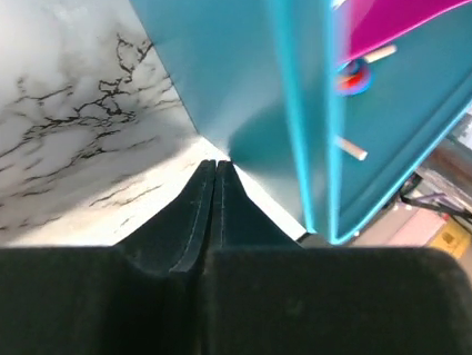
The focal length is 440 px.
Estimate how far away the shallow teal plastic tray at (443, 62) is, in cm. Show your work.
Actual size ≈ 3.8 cm
Edge pixels: (398, 48), (466, 106)
Size in the image = sqrt((466 - 398)^2 + (106 - 48)^2) = 89 px
Distance = focal length * actual size / size in the image = 440 * 3.8 / 89 = 18.8 cm
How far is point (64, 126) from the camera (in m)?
0.110
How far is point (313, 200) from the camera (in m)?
0.110
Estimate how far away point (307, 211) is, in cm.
11.9
